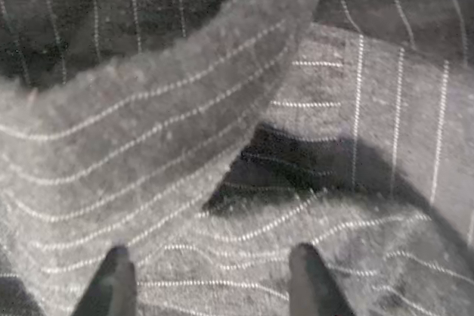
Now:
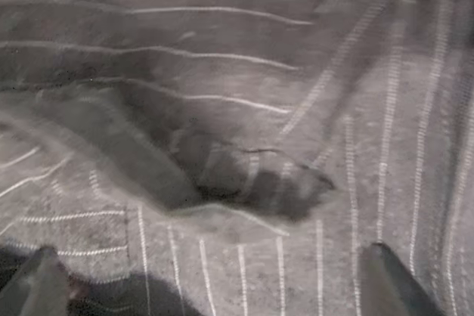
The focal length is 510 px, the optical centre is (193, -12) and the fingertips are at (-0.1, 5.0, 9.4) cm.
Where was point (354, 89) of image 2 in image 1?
out of view
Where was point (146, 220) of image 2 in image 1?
[367, 75]
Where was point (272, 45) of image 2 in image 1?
out of view
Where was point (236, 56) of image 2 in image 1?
out of view
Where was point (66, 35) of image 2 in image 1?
out of view
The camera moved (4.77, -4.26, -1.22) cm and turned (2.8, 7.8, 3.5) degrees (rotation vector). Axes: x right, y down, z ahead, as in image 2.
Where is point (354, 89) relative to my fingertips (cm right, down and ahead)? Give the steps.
Match in image 1: out of view, so can't triangulate
Depth by eye: about 13.9 cm
Right of the camera: about 4.4 cm
Down from the camera: about 2.6 cm
Offset = (right, down, depth) - fingertips = (4.4, 2.6, 13.9) - (-0.1, 5.0, 9.4) = (4.5, -2.4, 4.5) cm
Would the fingertips close on that exact spot? no
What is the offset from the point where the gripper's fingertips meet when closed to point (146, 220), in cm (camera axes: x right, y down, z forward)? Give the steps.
Match in image 1: (367, 75)
Lens distortion: small
With the camera's turn undone = (367, 75) rotated by (-2.8, -7.8, -3.5) degrees = (299, 89)
Parallax in x = 299 - 146 = 153 px
Pixels from centre = 299 - 193 = 106 px
Depth = (focal length * move right - pixels from centre * move ahead) / parallax = (510 * 4.77 - 106 * (-1.22)) / 153 = (2432.7 - (-129.32)) / 153 = 2562.02 / 153 = 16.7 cm
Right of the camera: about -1.6 cm
Down from the camera: about 7.1 cm
Offset = (right, down, depth) - fingertips = (-1.6, 7.1, 16.7) - (-0.1, 5.0, 9.4) = (-1.5, 2.1, 7.3) cm
Would the fingertips close on that exact spot? no
